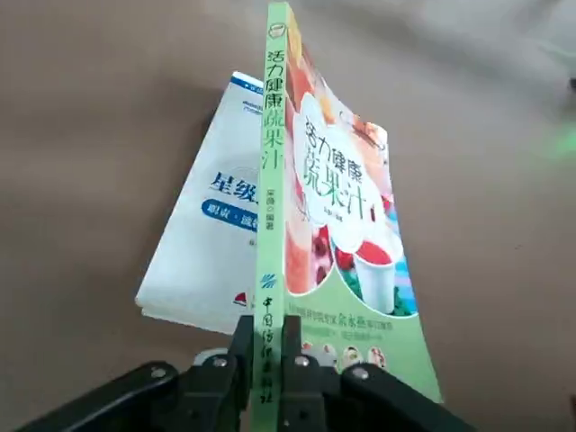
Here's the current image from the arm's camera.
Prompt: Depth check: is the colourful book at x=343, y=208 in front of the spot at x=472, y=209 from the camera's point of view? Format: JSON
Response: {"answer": true}

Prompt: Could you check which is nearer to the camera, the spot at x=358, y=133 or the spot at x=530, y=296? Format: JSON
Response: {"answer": "spot at x=358, y=133"}

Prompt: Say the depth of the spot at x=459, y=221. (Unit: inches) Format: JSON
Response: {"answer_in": 16.2}

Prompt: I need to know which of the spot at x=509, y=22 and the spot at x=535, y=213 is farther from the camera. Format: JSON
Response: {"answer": "spot at x=509, y=22"}

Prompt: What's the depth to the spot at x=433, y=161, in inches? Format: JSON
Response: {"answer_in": 17.8}

